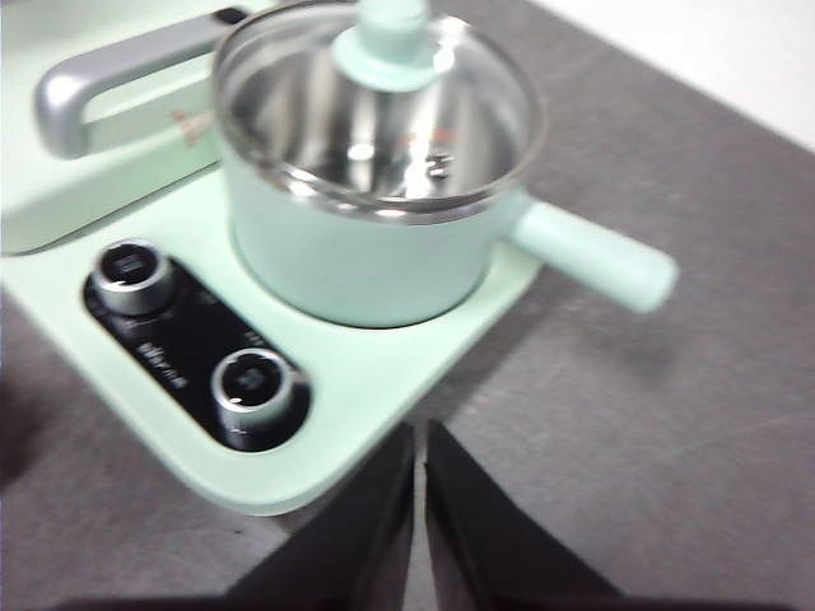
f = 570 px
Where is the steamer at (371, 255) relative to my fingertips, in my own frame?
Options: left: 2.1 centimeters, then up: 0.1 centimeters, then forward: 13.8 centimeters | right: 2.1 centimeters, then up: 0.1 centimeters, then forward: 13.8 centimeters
left: 2.1 centimeters, then up: 0.1 centimeters, then forward: 13.8 centimeters
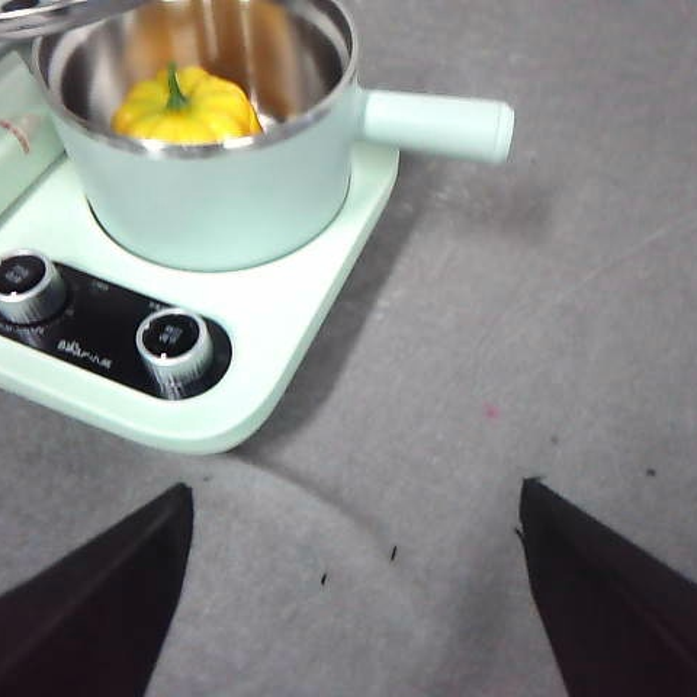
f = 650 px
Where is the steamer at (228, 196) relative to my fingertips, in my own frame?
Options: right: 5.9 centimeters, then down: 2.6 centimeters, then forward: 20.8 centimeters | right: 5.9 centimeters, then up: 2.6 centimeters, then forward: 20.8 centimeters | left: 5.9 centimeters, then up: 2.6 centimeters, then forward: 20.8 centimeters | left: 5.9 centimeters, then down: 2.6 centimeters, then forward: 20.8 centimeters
left: 5.9 centimeters, then up: 2.6 centimeters, then forward: 20.8 centimeters
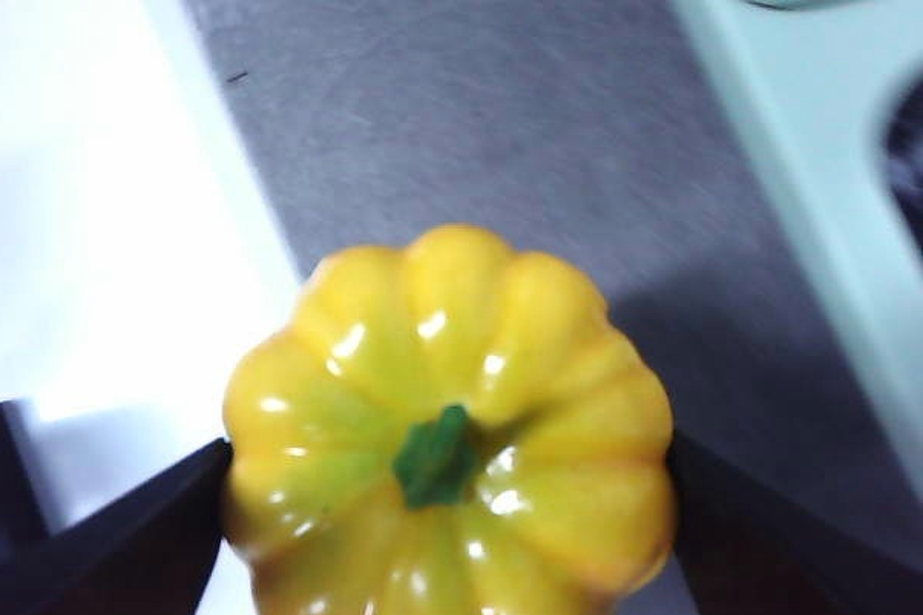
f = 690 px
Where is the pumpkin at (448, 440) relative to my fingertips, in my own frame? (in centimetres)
left: 0.0 centimeters, then up: 1.6 centimeters, then back: 1.8 centimeters
